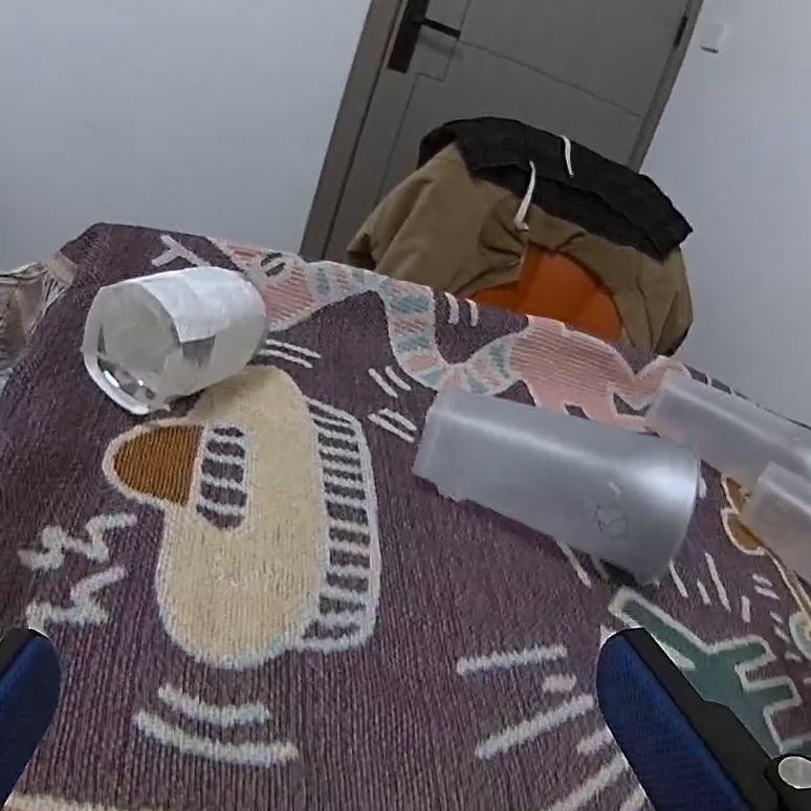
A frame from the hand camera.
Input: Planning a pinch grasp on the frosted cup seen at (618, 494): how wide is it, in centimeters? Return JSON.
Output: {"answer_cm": 6.5}
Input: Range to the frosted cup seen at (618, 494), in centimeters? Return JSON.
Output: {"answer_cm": 31.0}
